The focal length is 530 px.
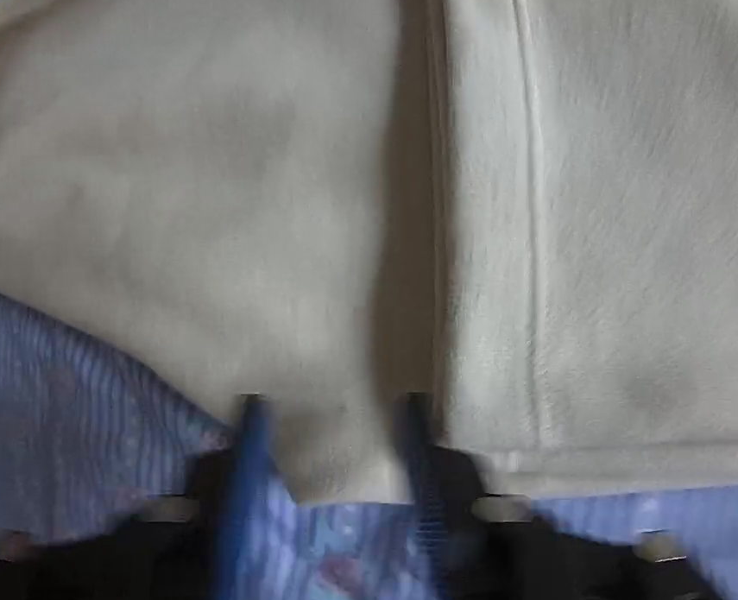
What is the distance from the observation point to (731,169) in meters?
0.119

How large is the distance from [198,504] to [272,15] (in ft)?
0.535

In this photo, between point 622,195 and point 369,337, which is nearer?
point 622,195

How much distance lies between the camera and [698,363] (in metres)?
0.117

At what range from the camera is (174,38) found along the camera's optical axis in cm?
18.2

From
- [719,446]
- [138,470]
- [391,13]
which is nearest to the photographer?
[719,446]

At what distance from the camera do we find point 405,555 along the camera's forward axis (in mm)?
156

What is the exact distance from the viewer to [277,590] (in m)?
0.171

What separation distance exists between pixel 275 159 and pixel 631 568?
0.481 feet

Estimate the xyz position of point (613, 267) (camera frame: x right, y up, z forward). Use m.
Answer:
(0.061, 0.007, 0.123)

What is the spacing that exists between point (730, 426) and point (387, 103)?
0.137m

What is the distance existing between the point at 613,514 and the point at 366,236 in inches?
4.28

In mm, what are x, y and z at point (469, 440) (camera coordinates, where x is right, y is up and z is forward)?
(26, -36, 131)

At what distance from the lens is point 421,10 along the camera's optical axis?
0.151 metres

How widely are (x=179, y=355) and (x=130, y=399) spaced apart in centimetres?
4.5

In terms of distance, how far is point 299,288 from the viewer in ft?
0.500

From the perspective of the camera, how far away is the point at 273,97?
0.165 metres

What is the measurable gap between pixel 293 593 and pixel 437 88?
175mm

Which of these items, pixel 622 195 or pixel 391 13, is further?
pixel 391 13

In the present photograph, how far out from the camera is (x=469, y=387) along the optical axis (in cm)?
12.9

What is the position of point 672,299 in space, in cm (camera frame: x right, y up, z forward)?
(7.6, -0.1, 11.8)

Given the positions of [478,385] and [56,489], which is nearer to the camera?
[478,385]

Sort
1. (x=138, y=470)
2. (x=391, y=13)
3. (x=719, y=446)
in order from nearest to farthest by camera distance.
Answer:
(x=719, y=446) < (x=391, y=13) < (x=138, y=470)
